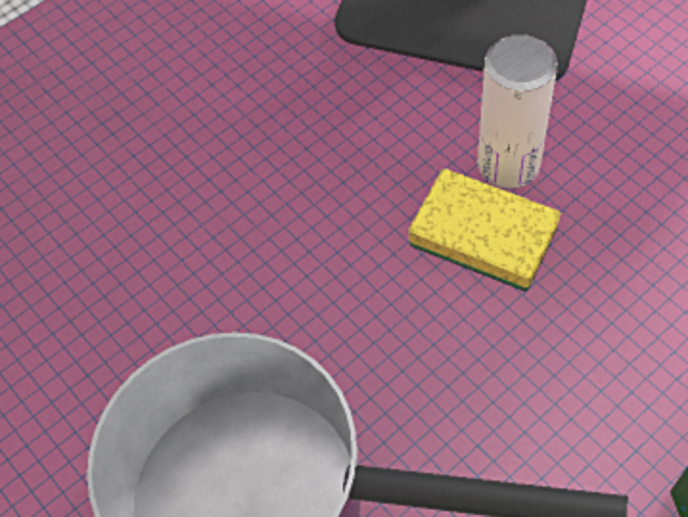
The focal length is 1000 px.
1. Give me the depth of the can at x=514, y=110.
About 73.8 cm from the camera.
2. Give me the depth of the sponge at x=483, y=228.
About 78.5 cm from the camera.
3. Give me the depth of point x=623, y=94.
About 87.3 cm from the camera.
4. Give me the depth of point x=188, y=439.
About 73.7 cm from the camera.
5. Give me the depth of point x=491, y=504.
About 58.9 cm from the camera.
